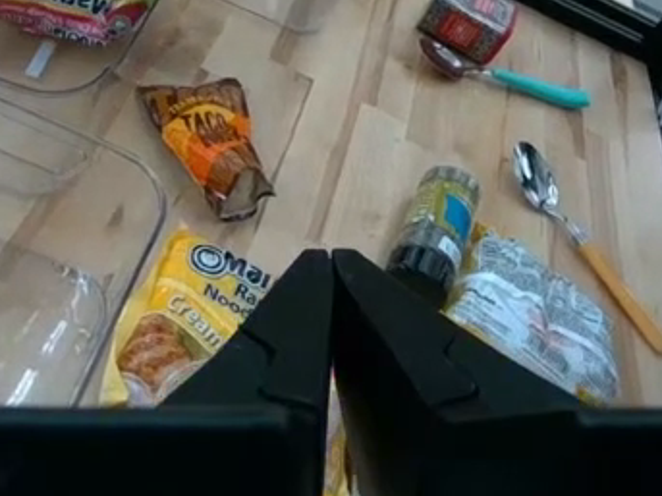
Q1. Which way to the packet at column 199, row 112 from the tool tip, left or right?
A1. left

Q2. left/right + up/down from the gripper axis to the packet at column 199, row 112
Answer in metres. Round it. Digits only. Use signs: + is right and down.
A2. (-0.07, 0.06)

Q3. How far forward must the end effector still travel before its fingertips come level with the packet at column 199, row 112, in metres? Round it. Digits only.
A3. 0.33

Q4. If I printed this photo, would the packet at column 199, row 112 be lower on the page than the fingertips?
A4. no

